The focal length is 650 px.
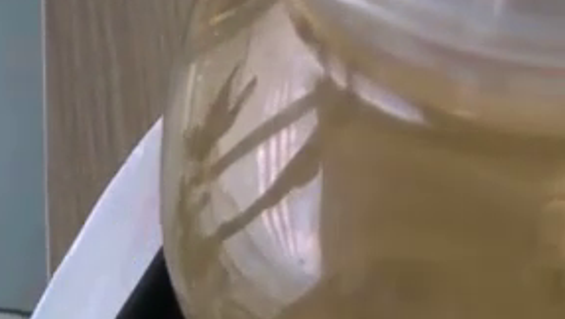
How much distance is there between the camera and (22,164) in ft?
3.992

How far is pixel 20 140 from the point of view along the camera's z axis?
1.241 meters

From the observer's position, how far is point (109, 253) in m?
0.155

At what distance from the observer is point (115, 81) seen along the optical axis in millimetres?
289

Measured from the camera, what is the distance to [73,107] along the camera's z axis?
28.5 centimetres

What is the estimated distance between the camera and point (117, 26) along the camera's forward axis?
30.6cm

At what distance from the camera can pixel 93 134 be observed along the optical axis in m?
0.276
